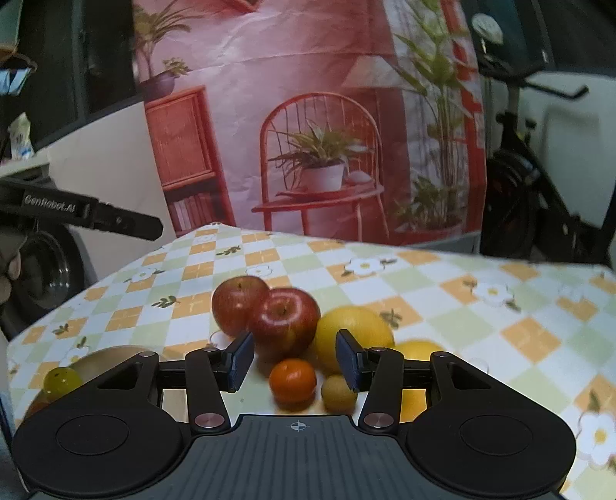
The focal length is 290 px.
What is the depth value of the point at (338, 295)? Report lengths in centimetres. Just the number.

33.3

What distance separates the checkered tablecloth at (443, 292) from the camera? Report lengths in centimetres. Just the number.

30.0

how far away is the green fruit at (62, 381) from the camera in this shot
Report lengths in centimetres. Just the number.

18.6

